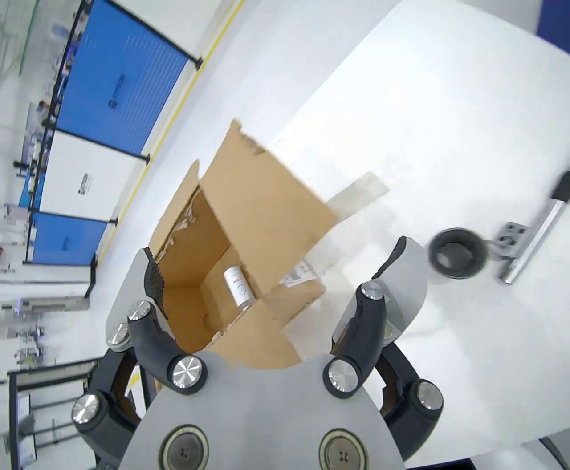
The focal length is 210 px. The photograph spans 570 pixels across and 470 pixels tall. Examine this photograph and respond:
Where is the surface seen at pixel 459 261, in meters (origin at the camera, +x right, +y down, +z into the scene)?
(0.194, 0.035, 0.205)

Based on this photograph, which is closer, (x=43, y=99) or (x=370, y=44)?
(x=370, y=44)

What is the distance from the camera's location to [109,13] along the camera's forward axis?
1731 millimetres

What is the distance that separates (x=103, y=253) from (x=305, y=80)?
4345 millimetres

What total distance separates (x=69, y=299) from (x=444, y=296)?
18.831 ft

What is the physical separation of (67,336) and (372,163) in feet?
20.405

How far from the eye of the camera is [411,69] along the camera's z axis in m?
0.311

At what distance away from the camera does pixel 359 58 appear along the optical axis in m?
0.374

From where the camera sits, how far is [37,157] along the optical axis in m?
2.384

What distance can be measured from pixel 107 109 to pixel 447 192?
320.9 cm

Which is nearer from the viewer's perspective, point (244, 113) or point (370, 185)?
point (370, 185)

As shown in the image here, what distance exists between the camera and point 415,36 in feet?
1.015

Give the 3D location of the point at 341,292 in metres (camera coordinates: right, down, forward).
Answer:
(0.111, 0.105, 0.339)

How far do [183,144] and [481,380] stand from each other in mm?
2643

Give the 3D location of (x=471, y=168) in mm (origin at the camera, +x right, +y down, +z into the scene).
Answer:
(255, -75, 250)

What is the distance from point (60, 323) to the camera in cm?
407.3

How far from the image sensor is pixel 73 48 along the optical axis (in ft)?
5.970

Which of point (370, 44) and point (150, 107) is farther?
point (150, 107)

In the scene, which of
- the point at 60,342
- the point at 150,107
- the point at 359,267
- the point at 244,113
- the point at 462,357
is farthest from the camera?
the point at 60,342

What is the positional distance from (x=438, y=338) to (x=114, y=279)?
4.062 m

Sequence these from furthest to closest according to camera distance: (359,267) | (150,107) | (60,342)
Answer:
(60,342) → (150,107) → (359,267)

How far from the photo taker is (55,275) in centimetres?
372.3

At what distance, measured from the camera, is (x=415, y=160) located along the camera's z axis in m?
0.296
